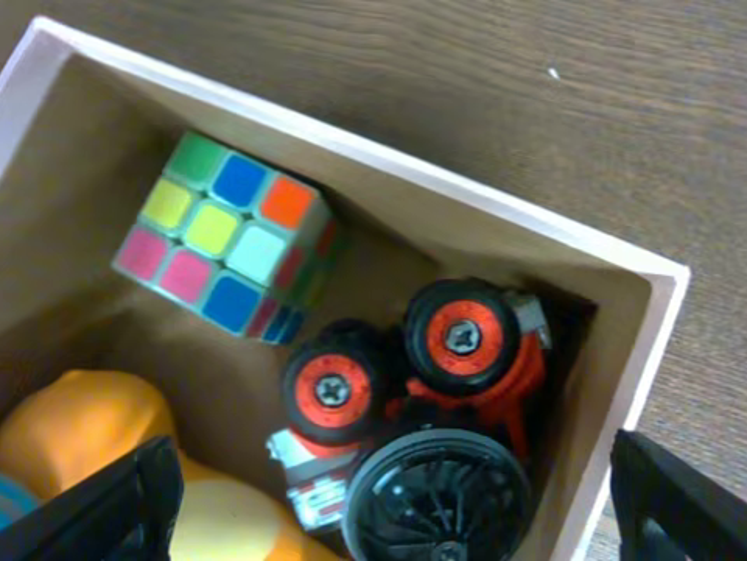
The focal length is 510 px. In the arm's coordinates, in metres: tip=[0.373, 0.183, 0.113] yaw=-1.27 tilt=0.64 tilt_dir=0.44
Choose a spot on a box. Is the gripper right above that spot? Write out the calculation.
Box: at (14, 309)
Where the gripper would land: (397, 440)
Error right in the image ~ -0.134 m
Error up in the image ~ 0.038 m
Image right, in the arm's axes = (cos(yaw), sin(yaw)) = (cos(-1.27), sin(-1.27)) = (0.296, -0.955)
Image up, in the arm's axes = (-sin(yaw), cos(yaw)) = (0.955, 0.296)
Move = error right * image right + error up * image up = -0.134 * (0.296, -0.955) + 0.038 * (0.955, 0.296) = (-0.003, 0.139) m
New position = tip + move = (0.373, 0.183) + (-0.003, 0.139) = (0.370, 0.322) m
Length of the move = sqrt((-0.003)**2 + 0.139**2) = 0.139 m
Lined up (within 0.02 m)? 0.139 >= 0.02, so no
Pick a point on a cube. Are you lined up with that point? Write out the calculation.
Cube: at (235, 240)
Where the gripper would land: (397, 440)
Error right in the image ~ -0.057 m
Error up in the image ~ 0.063 m
Image right, in the arm's axes = (cos(yaw), sin(yaw)) = (cos(-1.27), sin(-1.27)) = (0.296, -0.955)
Image up, in the arm's axes = (-sin(yaw), cos(yaw)) = (0.955, 0.296)
Move = error right * image right + error up * image up = -0.057 * (0.296, -0.955) + 0.063 * (0.955, 0.296) = (0.043, 0.073) m
New position = tip + move = (0.373, 0.183) + (0.043, 0.073) = (0.416, 0.256) m
Length of the move = sqrt(0.043**2 + 0.073**2) = 0.085 m
Lined up (within 0.02 m)? 0.085 >= 0.02, so no
